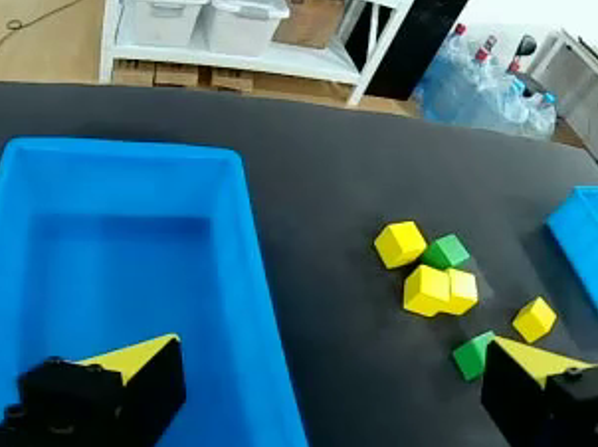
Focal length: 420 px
camera to the surface at (135,4) distance pls
~1.21 m
Using depth, how far is the surface at (208,260) from the surface at (349,295)?
~0.12 m
the surface at (367,80) or the surface at (208,260) nearer to camera
the surface at (208,260)
Tell me the distance from the viewpoint to the surface at (472,378).
~0.32 m
